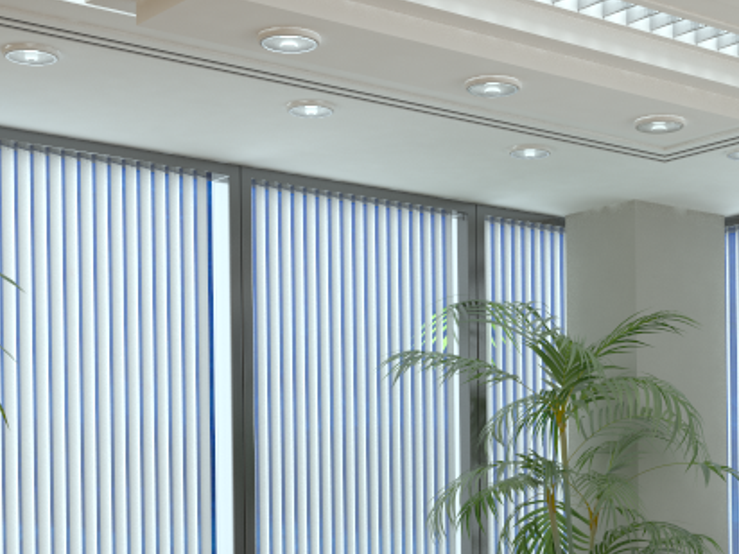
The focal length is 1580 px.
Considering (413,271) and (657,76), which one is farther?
(413,271)

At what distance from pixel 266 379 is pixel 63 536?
4.76 feet

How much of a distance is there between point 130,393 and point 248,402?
2.11 feet

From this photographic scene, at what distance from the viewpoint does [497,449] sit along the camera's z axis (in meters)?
9.55

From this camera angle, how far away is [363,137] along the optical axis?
8.02m

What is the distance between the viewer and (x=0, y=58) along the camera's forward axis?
6.79 meters

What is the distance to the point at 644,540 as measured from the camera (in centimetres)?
830

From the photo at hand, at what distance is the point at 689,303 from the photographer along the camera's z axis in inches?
379

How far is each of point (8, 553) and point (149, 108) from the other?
221cm

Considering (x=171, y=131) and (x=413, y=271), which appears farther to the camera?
(x=413, y=271)

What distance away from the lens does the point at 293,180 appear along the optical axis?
881 cm

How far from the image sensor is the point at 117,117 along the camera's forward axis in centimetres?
769

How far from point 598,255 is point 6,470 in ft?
12.5

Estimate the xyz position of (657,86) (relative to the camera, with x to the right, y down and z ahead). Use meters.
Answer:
(1.18, -0.77, 6.60)

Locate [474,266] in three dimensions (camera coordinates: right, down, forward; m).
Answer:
(0.62, -0.06, 9.50)

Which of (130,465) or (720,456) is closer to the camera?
(130,465)

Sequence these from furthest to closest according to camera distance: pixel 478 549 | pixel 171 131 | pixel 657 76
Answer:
pixel 478 549
pixel 171 131
pixel 657 76

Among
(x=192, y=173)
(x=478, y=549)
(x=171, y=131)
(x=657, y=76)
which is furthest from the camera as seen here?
(x=478, y=549)

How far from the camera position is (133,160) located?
325 inches

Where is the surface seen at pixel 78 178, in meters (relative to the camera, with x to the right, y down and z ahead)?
(-1.44, -0.47, 8.24)

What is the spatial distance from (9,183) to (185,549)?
79.5 inches

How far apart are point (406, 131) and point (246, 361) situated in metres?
1.53

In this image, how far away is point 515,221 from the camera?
9.78 metres
